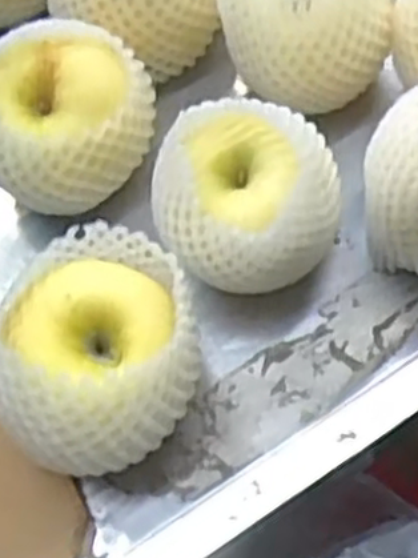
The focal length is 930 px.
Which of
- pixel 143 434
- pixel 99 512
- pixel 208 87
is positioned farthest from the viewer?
pixel 208 87

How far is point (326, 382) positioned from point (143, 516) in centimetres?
10.4

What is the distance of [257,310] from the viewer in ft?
1.512

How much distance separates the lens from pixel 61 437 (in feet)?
1.220

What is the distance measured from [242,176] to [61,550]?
7.25 inches

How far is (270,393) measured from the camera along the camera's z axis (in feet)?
1.445

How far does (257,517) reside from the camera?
0.389m

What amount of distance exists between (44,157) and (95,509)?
164 millimetres

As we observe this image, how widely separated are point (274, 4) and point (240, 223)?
0.116 m

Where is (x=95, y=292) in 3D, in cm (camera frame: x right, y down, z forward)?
(-4.7, 0.5, 39.2)

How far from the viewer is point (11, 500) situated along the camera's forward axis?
1.398ft

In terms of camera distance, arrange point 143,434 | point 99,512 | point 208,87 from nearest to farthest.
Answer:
point 143,434, point 99,512, point 208,87

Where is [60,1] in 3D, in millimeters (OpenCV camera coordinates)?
(-77, -144, 484)

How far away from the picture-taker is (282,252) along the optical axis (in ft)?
1.319

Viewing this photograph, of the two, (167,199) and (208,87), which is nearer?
(167,199)

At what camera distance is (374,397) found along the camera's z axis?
409mm

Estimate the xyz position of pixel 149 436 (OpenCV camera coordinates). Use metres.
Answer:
(-0.024, 0.064, 0.384)

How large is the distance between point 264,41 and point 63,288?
0.162m

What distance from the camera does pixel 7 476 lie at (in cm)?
43.0

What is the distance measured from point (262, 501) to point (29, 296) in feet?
0.426

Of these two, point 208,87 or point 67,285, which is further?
point 208,87

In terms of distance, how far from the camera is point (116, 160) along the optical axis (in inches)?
17.84
